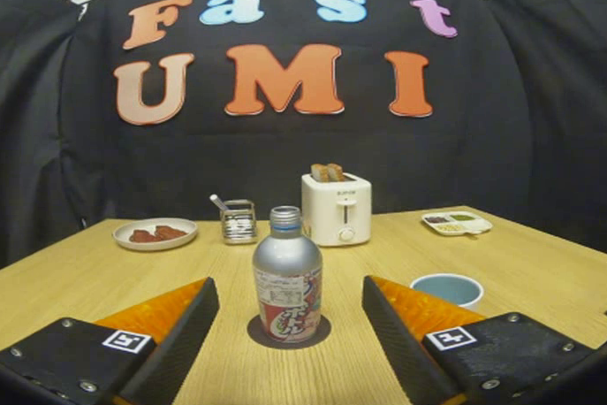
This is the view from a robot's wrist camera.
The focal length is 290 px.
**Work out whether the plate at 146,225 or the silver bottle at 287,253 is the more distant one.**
plate

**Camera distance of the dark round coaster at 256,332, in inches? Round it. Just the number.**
11

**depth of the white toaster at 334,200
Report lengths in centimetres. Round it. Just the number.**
52

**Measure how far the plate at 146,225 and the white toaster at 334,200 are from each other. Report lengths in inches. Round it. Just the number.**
19

